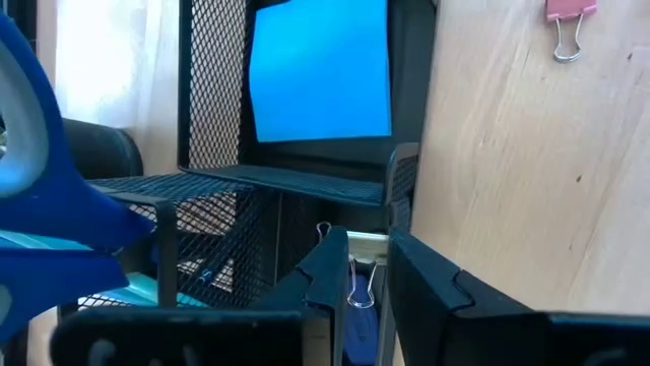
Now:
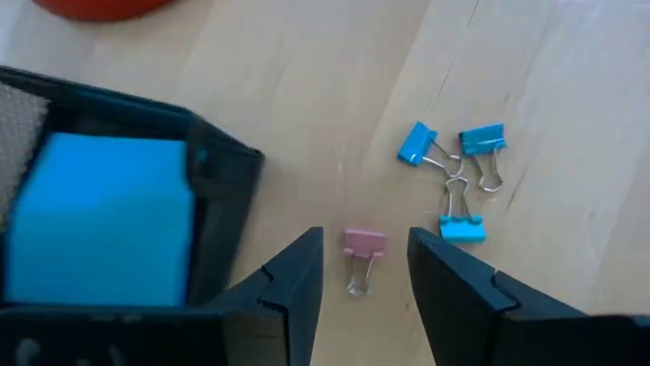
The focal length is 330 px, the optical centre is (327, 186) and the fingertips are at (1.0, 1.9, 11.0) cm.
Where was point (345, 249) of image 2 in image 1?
[550, 15]
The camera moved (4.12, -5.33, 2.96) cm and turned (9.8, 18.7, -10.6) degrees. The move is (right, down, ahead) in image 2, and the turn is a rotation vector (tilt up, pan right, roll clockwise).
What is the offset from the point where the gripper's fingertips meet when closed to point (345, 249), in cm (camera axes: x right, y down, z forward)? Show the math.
In image 1: (550, 15)
Lens distortion: small
Corrected for the turn = (550, 15) rotated by (-9.8, -18.7, 10.6) degrees = (427, 126)
Shift in y = 126 − 249 = -123 px
Pixels from centre = 126 − 186 = -60 px
Depth = (focal length × move down − pixels from centre × move ahead) / shift = (330 × (-5.33) − (-60) × 2.96) / (-123) = (-1758.9 − (-177.6)) / (-123) = -1581.3 / (-123) = 12.9 cm
Right of the camera = (x − centre x) × depth / focal length = (345 − 327) × 12.9 / 330 = 0.7 cm
Down from the camera = (y − centre y) × depth / focal length = (249 − 186) × 12.9 / 330 = 2.5 cm
From the fingertips = (right, down, depth) − fingertips = (0.7, 2.5, 12.9) − (1.0, 1.9, 11.0) = (-0.3, 0.6, 1.9) cm
Between the fingers? no
